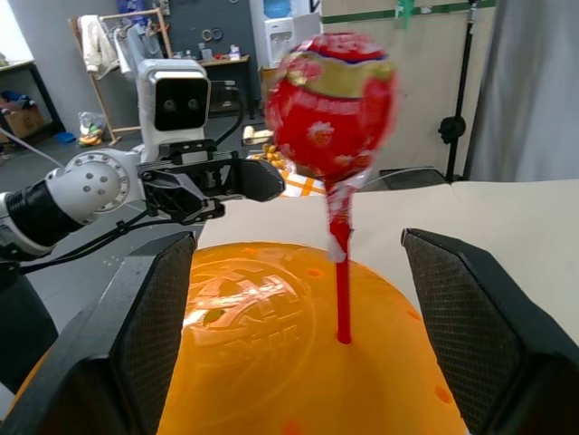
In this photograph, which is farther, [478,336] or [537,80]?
[537,80]

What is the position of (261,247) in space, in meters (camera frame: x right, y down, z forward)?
(-0.013, 0.017, 0.196)

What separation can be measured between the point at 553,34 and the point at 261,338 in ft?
3.987

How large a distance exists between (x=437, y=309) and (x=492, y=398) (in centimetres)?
2.3

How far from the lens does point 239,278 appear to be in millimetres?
174

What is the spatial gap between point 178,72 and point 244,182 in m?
0.092

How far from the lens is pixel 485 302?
65 mm

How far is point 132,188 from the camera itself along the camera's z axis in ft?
1.056

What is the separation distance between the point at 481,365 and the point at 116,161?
31.6 cm

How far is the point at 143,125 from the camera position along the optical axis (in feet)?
0.890

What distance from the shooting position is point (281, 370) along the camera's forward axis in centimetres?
12.8

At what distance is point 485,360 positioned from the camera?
0.213 ft

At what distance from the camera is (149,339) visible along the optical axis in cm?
6.6

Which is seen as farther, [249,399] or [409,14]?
[409,14]

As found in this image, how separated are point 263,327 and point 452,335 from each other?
85 mm

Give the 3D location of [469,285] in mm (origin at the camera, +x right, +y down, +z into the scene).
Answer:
(37, 14, 70)

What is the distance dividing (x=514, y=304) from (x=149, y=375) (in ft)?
0.221

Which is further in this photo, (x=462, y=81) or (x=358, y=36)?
(x=462, y=81)

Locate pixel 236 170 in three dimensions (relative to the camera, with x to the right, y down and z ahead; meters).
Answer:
(-0.037, -0.035, 0.277)

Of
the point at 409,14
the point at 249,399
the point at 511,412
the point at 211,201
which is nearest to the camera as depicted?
the point at 511,412

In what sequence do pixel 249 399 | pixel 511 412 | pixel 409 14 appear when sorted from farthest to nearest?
1. pixel 409 14
2. pixel 249 399
3. pixel 511 412

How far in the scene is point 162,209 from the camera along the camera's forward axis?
0.269 metres

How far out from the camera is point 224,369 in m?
0.131
